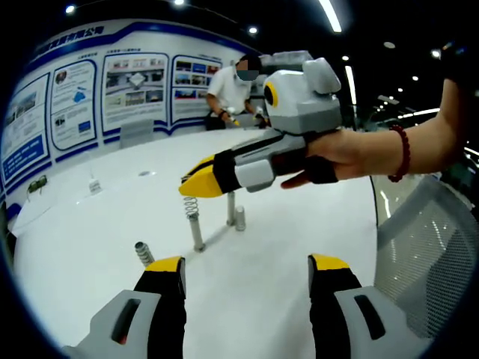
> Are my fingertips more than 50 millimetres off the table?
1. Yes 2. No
1. Yes
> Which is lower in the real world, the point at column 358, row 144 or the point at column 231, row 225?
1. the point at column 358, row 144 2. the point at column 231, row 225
2. the point at column 231, row 225
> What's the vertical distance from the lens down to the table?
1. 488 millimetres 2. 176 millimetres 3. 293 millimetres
2. 176 millimetres
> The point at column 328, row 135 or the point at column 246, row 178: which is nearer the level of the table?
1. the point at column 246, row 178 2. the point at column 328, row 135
1. the point at column 246, row 178
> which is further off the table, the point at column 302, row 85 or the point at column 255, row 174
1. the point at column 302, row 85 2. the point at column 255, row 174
1. the point at column 302, row 85
